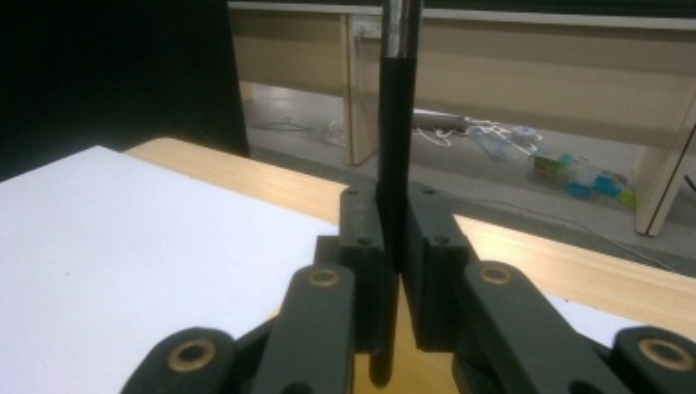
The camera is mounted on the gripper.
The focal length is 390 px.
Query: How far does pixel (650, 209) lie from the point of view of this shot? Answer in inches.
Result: 52.4in.
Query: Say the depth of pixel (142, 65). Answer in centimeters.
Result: 107.5cm.
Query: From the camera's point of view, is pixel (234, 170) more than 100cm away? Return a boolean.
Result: False
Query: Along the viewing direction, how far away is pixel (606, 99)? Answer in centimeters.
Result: 122.9cm.
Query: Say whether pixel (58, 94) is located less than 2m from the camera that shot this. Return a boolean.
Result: True
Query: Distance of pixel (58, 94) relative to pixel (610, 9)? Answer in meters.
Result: 1.273m.
